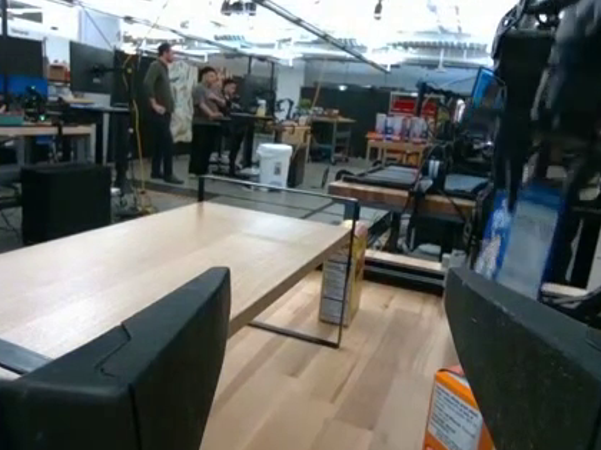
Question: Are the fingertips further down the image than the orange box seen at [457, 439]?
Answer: No.

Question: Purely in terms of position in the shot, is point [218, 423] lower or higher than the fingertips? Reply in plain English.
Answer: In the shot, point [218, 423] appears lower than the fingertips.

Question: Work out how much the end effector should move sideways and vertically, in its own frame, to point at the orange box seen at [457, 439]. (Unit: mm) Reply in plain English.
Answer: To center the orange box seen at [457, 439] on the tool axis, the gripper moves 79 millimeters right and 162 millimeters down.

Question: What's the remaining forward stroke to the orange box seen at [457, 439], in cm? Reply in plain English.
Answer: The forward distance from the fingertips along the approach axis to the orange box seen at [457, 439] is 11.0 centimeters.

